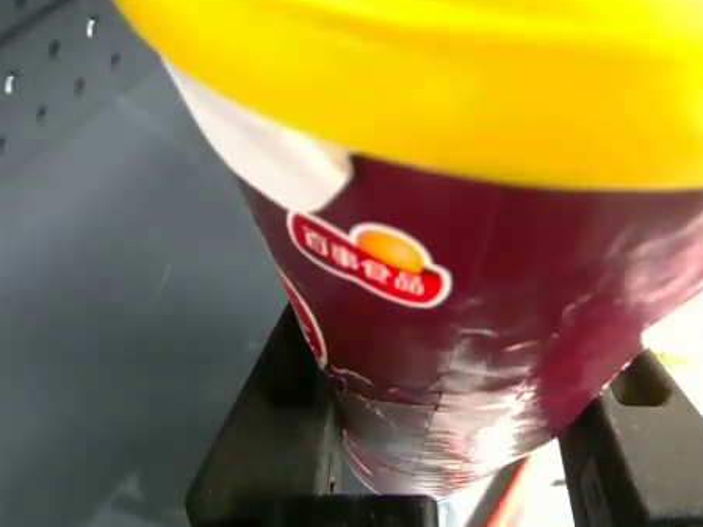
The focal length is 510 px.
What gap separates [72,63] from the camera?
0.781 feet

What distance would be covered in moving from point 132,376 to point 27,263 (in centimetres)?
7.0

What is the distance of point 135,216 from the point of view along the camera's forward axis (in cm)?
24.2

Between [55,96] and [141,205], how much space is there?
0.058 metres

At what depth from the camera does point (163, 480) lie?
0.196 m

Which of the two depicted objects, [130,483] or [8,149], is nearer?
[130,483]

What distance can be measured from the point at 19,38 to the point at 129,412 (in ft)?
0.497

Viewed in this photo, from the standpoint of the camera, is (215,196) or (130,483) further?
(215,196)

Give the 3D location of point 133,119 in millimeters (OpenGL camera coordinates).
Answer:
(-105, 70, -263)

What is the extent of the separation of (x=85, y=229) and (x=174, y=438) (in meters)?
0.102

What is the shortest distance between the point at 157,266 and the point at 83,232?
0.121 feet

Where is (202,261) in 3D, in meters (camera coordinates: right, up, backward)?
(-0.065, 0.001, -0.234)

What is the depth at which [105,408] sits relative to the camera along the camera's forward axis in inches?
8.11

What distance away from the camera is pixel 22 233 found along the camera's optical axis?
23.7 cm

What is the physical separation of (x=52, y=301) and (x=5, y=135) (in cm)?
7.5

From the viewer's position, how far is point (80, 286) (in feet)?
0.747

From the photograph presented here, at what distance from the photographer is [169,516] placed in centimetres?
19.1

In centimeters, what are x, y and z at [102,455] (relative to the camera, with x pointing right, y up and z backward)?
(-9.2, -7.2, -19.9)

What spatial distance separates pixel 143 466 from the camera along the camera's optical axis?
19.7 centimetres

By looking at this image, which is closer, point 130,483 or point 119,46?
point 130,483

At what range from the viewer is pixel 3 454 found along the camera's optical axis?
7.84 inches
